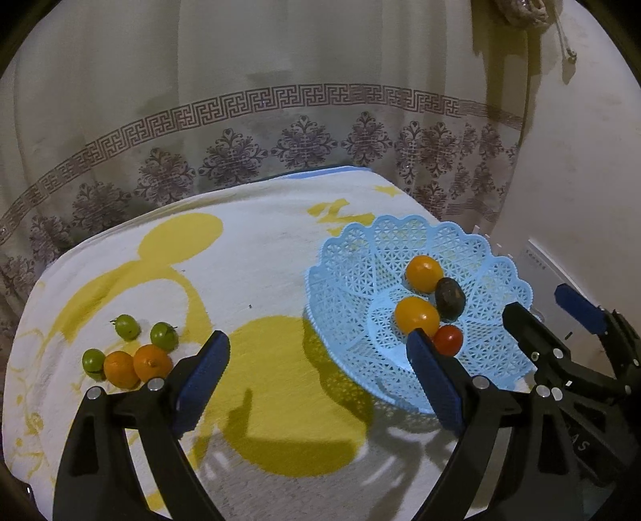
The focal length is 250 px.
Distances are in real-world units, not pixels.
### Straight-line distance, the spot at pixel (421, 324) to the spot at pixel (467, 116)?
747 millimeters

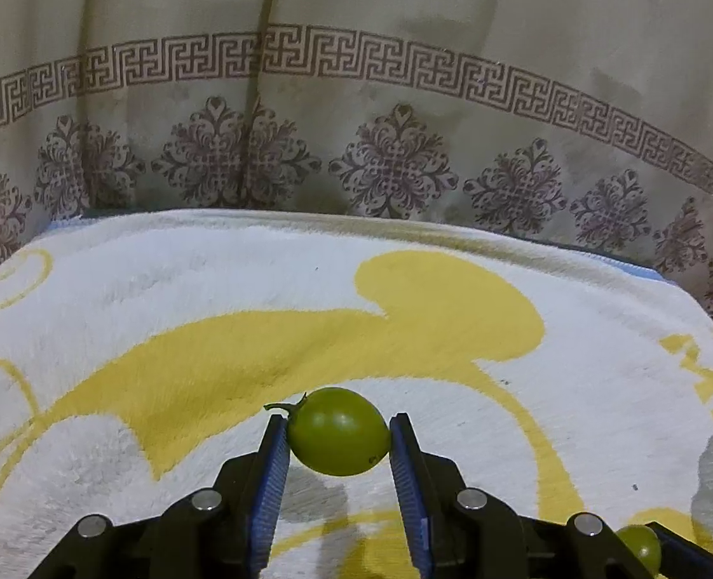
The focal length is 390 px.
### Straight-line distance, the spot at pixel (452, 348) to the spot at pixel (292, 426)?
162 millimeters

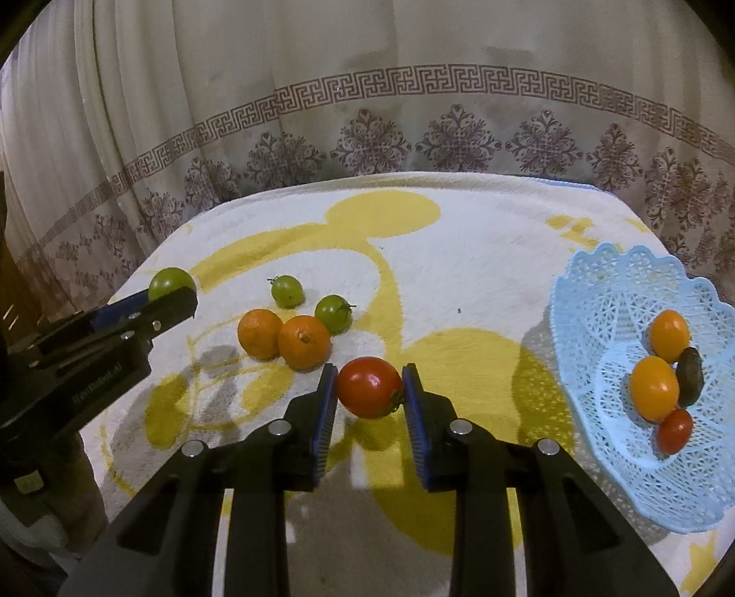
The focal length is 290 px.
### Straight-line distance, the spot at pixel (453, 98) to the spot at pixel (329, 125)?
212 millimeters

